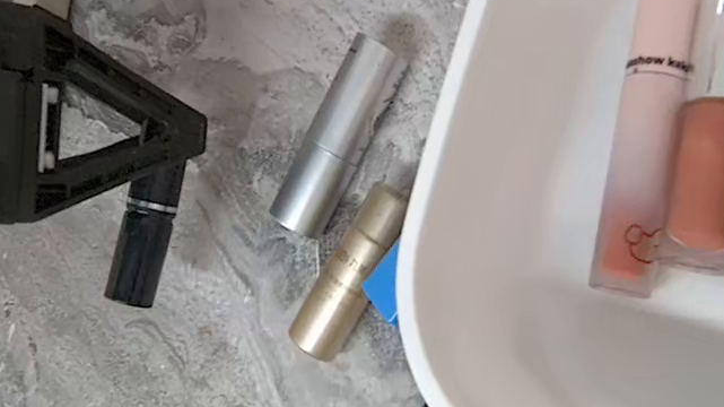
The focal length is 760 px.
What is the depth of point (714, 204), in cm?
20.5
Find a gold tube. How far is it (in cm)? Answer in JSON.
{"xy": [330, 308], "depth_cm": 28.2}
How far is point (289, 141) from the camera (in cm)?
33.3
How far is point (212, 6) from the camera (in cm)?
37.8
